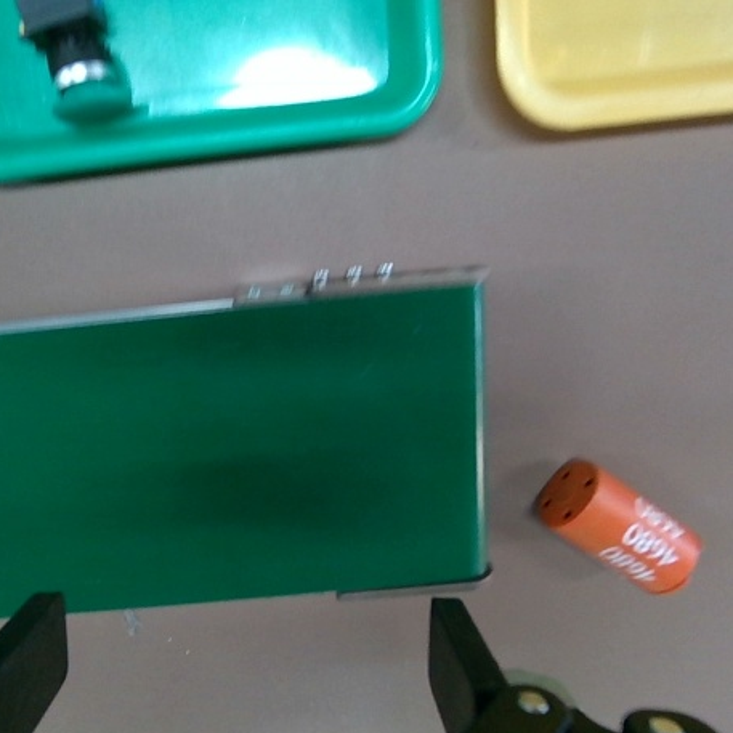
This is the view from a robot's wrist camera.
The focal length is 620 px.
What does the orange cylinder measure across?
about 1.6 inches
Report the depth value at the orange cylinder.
about 13.2 inches
